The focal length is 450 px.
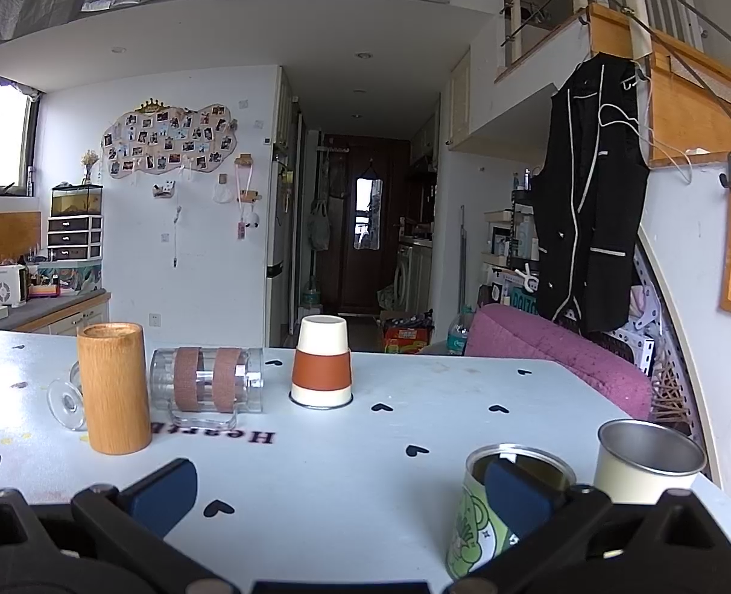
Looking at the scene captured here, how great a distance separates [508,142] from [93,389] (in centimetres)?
211.5

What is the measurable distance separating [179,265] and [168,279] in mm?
113

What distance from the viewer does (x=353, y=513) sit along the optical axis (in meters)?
0.326

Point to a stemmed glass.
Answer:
[67, 400]

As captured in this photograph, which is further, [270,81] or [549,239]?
[270,81]

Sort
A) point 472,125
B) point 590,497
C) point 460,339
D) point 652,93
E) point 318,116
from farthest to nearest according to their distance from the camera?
1. point 318,116
2. point 460,339
3. point 472,125
4. point 652,93
5. point 590,497

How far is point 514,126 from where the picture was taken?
1.739m

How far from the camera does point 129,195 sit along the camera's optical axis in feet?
8.197

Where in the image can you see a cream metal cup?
[645, 464]

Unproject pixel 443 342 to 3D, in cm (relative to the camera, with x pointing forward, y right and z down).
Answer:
(258.8, 45.6, 25.8)

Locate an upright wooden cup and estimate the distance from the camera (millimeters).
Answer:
[114, 385], 362 millimeters

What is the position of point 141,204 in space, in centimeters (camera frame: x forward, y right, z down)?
(251.3, -137.5, -61.2)

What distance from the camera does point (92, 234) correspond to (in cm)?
241.0

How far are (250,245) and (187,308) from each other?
56.5 centimetres

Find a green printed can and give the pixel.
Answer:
[480,511]

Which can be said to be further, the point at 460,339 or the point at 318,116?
the point at 318,116

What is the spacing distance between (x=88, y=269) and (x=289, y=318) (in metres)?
1.762

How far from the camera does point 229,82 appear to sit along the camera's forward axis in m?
2.452

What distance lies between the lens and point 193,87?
95.85 inches

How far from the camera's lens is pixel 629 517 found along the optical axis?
0.071 meters

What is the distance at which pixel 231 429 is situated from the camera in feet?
1.494
